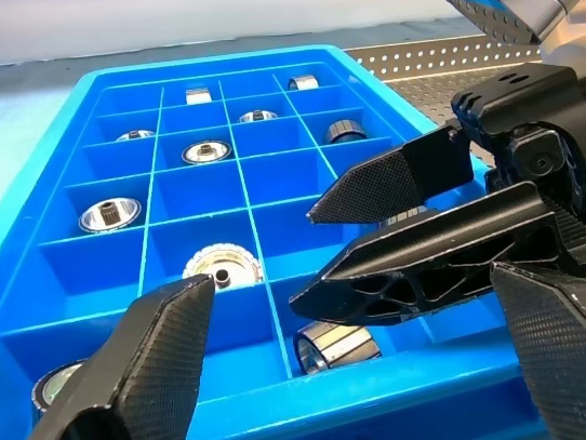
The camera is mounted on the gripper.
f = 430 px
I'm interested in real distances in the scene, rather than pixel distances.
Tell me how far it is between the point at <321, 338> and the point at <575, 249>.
Roughly 82 millimetres.
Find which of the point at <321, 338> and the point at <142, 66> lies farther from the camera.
The point at <142, 66> is more distant.
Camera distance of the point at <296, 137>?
The camera is 305 millimetres from the point at <296, 137>.
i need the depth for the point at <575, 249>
I'd estimate 110 millimetres.
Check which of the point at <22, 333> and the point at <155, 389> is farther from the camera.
The point at <22, 333>, by depth.
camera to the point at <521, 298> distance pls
Roughly 90 millimetres from the viewpoint.
